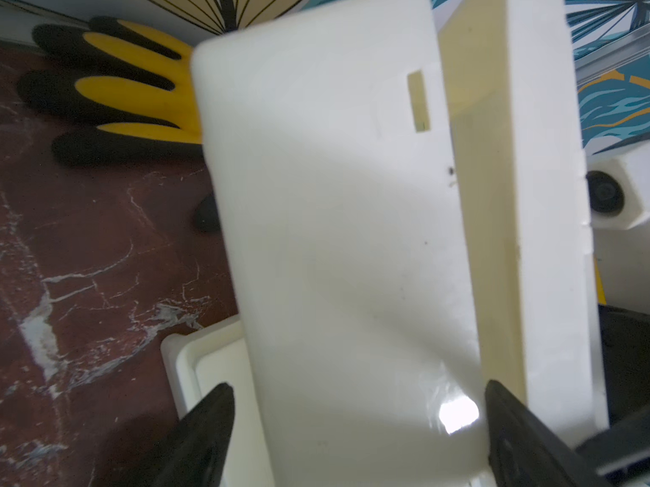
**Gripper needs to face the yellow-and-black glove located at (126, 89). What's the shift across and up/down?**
0.147 m to the left and 0.083 m up to line up with the yellow-and-black glove located at (126, 89).

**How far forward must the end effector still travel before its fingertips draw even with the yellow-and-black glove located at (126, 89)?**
About 0.140 m, forward only.

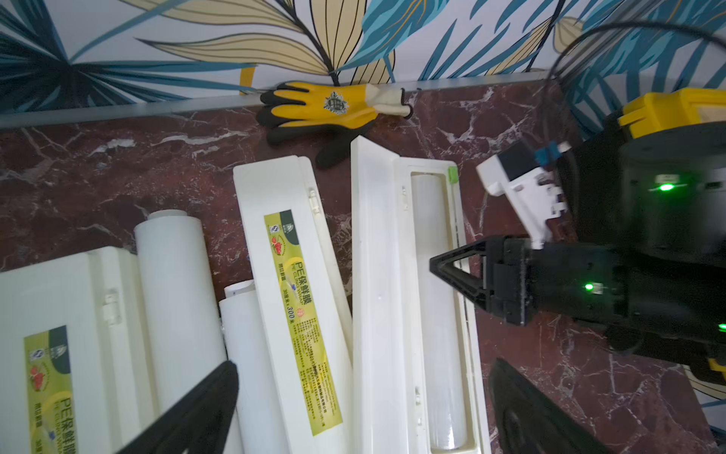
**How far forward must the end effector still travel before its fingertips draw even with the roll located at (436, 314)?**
About 0.167 m, forward only.

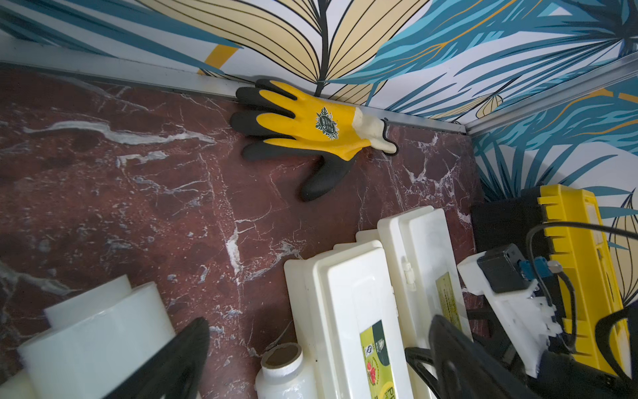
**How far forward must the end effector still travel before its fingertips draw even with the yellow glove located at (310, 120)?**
About 0.239 m, forward only.

